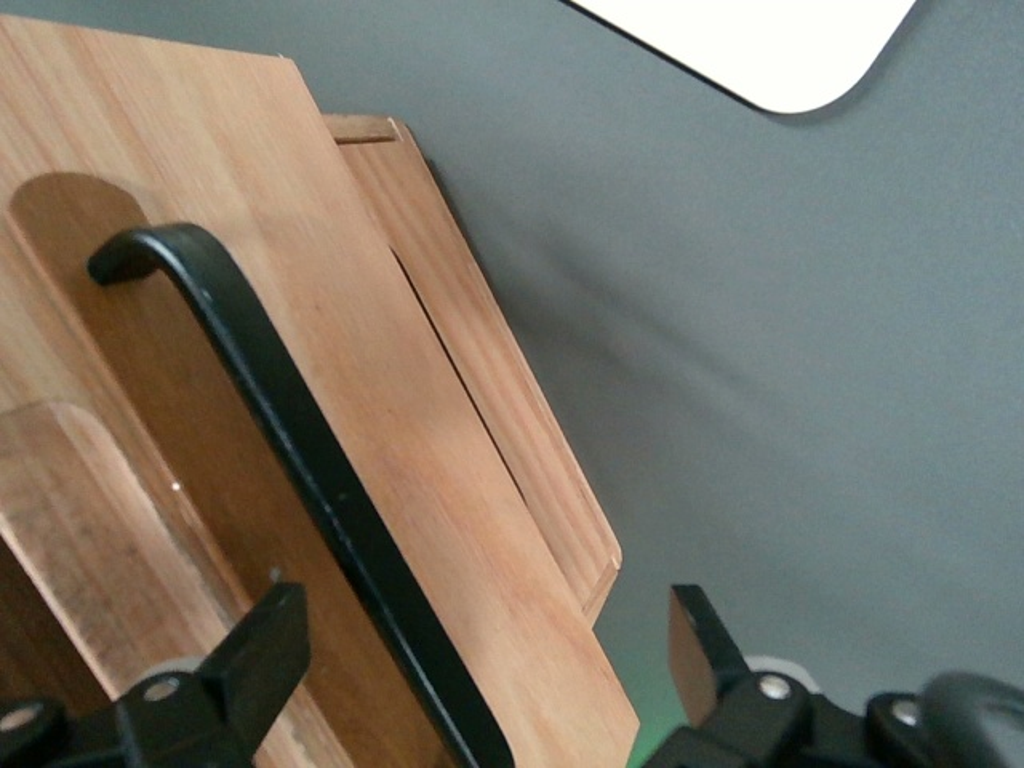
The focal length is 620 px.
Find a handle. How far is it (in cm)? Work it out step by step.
Location: (221, 300)
Edge pixels: (132, 228), (474, 682)
Size in the image = sqrt((474 - 132)**2 + (682 - 228)**2) = 568 px
Physical size ~ 13.2 cm
Depth = focal length * physical size / size in the image = 620 * 13.2 / 568 = 14.4 cm
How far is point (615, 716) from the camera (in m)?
0.28
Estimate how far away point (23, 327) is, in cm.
13.3
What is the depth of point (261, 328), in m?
0.14
